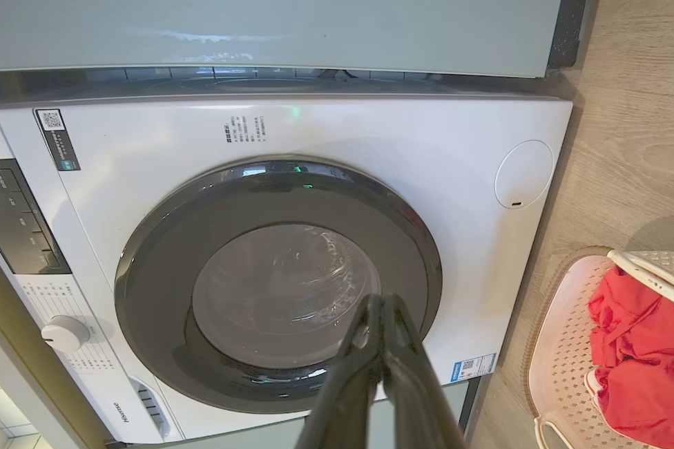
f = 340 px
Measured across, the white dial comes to 54 mm.
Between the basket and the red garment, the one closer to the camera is the red garment.
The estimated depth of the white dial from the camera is 460 mm.
